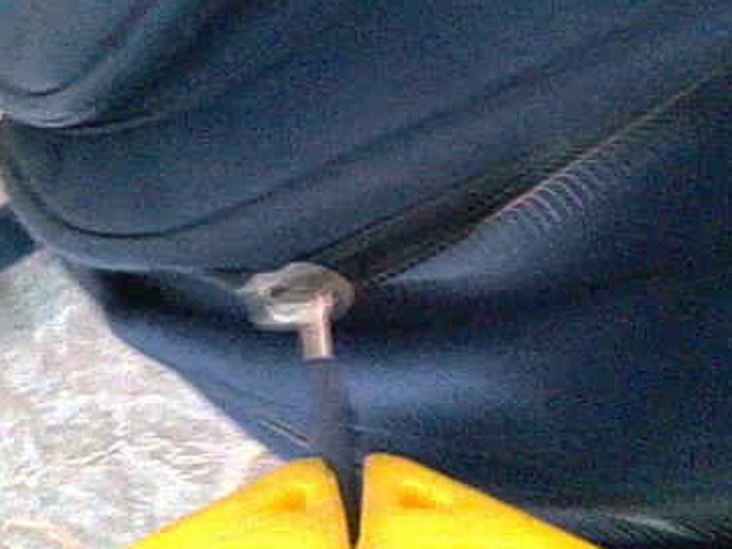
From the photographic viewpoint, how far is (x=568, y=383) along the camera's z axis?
13.9 centimetres

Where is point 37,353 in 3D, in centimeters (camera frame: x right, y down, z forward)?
(-11.1, 2.6, 26.9)

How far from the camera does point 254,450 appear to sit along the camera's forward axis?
21.4 cm

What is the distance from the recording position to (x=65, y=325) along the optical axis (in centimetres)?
25.9

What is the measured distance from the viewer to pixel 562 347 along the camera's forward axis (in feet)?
0.456

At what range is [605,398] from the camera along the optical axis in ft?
0.445

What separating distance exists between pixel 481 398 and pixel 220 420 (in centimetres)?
9.8

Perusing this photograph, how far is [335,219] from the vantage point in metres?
0.144

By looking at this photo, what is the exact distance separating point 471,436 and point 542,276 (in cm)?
3.3

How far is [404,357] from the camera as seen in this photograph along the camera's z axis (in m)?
0.154

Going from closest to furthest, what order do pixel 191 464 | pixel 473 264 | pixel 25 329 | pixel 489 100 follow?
pixel 489 100
pixel 473 264
pixel 191 464
pixel 25 329

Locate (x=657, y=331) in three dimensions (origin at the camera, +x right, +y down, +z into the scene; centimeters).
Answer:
(4.8, 0.9, 13.2)

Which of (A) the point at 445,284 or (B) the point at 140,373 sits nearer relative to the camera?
(A) the point at 445,284

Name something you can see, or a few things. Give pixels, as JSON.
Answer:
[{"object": "metal zipper slider", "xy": [299, 300]}]

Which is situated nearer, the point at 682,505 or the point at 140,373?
the point at 682,505

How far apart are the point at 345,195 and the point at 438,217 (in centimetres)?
1.8

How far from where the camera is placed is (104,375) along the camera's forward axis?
0.249 meters

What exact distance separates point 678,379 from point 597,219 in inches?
1.14
